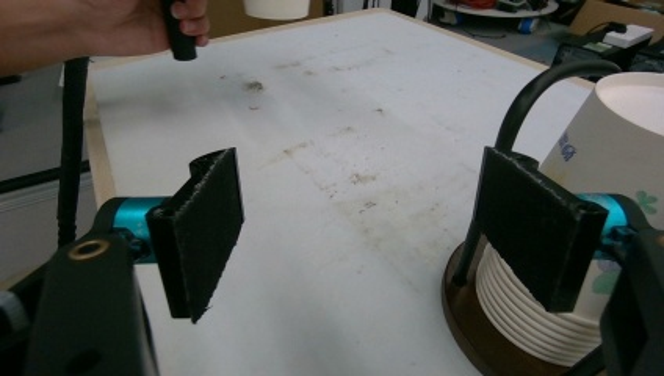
What's the depth of the dark round cup holder located at column 470, row 312 in this frame in millimeters?
~181 mm
i need the depth for the surface at column 137, row 137
Report lengths in millimeters.
~334 mm
How far off is the surface at column 19, row 93 from whoever took this picture in millimeters?
~2028 mm
Give the depth of the surface at column 631, row 130 relative to the camera. Report lengths in millimeters.
~101 mm
Estimate how far from the lens the surface at column 252, row 80 is. Report lengths in millimeters.
~426 mm
Under 100 mm from the camera, the surface at column 243, row 357? Reply YES or NO.
NO
